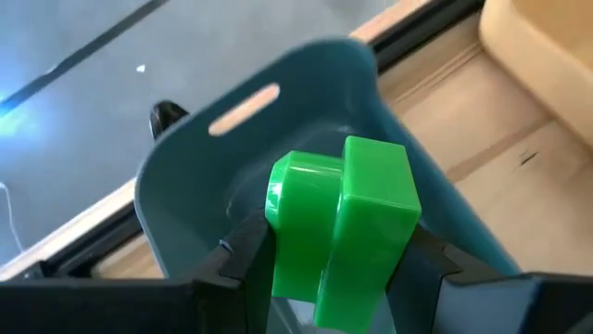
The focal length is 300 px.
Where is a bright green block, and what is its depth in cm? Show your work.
Pixel: (377, 217)
Endpoints: (334, 231), (406, 244)
Apparent size = √((406 - 334)² + (244 - 231)²) = 73 px
True size ≈ 1.9 cm
Depth = focal length × true size / apparent size = 300 × 1.9 / 73 = 7.8 cm
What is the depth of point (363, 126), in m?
0.206
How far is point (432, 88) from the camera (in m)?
0.217
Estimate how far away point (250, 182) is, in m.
0.221
